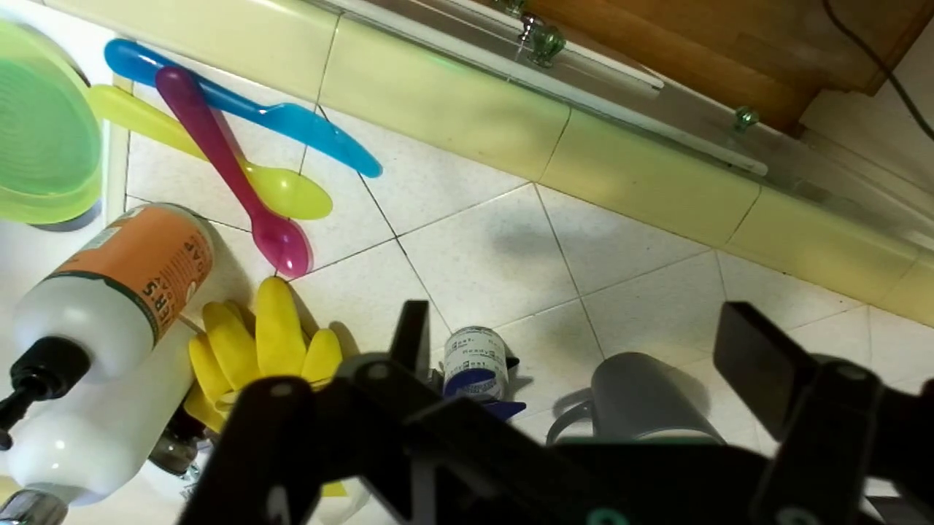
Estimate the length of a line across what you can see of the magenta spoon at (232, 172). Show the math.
Physical size ≈ 15.7 cm
Endpoints: (159, 70), (304, 273)
Size in pixels = √((304 - 159)² + (273 - 70)²) = 249 px
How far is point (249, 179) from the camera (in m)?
0.364
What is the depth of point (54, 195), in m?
0.495
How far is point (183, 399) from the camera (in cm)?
41.7
